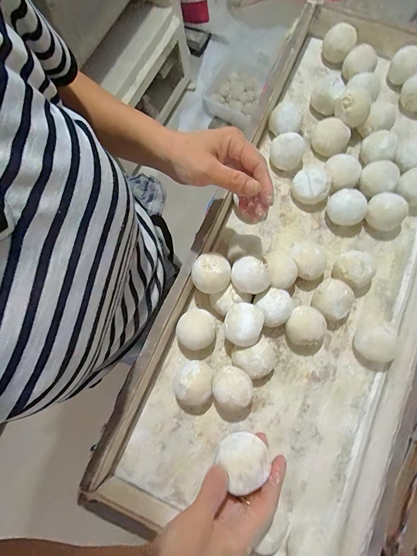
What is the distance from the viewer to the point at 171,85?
1577 millimetres

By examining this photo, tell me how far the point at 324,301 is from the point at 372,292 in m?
0.093

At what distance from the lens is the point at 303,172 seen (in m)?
0.443

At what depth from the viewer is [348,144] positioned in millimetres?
491

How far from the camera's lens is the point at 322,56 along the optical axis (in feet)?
1.736

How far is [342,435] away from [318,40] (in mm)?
658

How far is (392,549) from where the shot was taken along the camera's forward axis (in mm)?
530

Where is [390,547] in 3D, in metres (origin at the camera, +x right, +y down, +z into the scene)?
(0.333, 0.494, 0.533)

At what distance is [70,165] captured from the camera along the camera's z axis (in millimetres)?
227

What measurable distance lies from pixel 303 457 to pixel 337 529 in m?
0.082

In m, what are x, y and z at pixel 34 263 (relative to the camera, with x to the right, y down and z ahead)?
(-0.126, -0.010, 0.211)

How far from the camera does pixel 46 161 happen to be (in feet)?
0.688

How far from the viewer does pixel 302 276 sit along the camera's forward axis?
0.424 m

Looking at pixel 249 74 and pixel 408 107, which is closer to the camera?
pixel 408 107

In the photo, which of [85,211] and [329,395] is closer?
[85,211]

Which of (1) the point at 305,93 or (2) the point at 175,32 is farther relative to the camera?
(2) the point at 175,32

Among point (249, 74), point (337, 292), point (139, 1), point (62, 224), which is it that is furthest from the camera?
point (249, 74)

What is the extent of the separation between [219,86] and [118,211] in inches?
59.55

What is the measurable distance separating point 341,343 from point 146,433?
30.0 cm

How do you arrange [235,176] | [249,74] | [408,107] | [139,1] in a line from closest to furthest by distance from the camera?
[235,176]
[408,107]
[139,1]
[249,74]

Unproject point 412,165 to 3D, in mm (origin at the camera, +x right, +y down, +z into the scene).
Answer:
(310, -171, 443)

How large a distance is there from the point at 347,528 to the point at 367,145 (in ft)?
1.743

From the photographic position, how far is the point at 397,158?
0.452 metres
